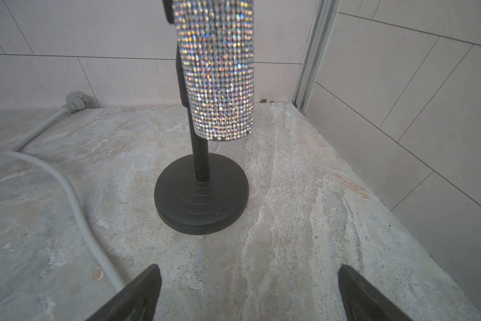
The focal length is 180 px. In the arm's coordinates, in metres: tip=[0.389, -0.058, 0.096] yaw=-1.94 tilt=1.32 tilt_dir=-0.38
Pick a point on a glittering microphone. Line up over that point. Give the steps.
Glittering microphone: pixel (219, 70)
Where the gripper would land: (243, 314)
Error right in the image ~ -0.022 m
Error up in the image ~ 0.054 m
Image right, in the arm's axes = (cos(yaw), sin(yaw)) = (cos(-1.94), sin(-1.94)) = (-0.361, -0.933)
Image up, in the arm's axes = (-sin(yaw), cos(yaw)) = (0.933, -0.361)
Move = error right * image right + error up * image up = -0.022 * (-0.361, -0.933) + 0.054 * (0.933, -0.361) = (0.058, 0.001) m
Target = tip + move = (0.389, -0.058) + (0.058, 0.001) = (0.447, -0.057) m
Distance to move = sqrt(0.058**2 + 0.001**2) = 0.058 m
Lined up already (within 0.02 m)? 0.058 >= 0.02, so no
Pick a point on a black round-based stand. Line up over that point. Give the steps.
Black round-based stand: pixel (201, 194)
Where the gripper would land: (243, 314)
Error right in the image ~ -0.053 m
Error up in the image ~ 0.096 m
Image right, in the arm's axes = (cos(yaw), sin(yaw)) = (cos(-1.94), sin(-1.94)) = (-0.361, -0.933)
Image up, in the arm's axes = (-sin(yaw), cos(yaw)) = (0.933, -0.361)
Move = error right * image right + error up * image up = -0.053 * (-0.361, -0.933) + 0.096 * (0.933, -0.361) = (0.109, 0.015) m
Target = tip + move = (0.389, -0.058) + (0.109, 0.015) = (0.498, -0.043) m
Distance to move = sqrt(0.109**2 + 0.015**2) = 0.110 m
Lined up already (within 0.02 m)? 0.110 >= 0.02, so no
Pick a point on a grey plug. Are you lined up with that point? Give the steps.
Grey plug: pixel (76, 100)
Where the gripper would land: (243, 314)
Error right in the image ~ -0.316 m
Error up in the image ~ 0.280 m
Image right, in the arm's axes = (cos(yaw), sin(yaw)) = (cos(-1.94), sin(-1.94)) = (-0.361, -0.933)
Image up, in the arm's axes = (-sin(yaw), cos(yaw)) = (0.933, -0.361)
Move = error right * image right + error up * image up = -0.316 * (-0.361, -0.933) + 0.280 * (0.933, -0.361) = (0.375, 0.194) m
Target = tip + move = (0.389, -0.058) + (0.375, 0.194) = (0.764, 0.136) m
Distance to move = sqrt(0.375**2 + 0.194**2) = 0.422 m
Lined up (within 0.02 m)? 0.422 >= 0.02, so no
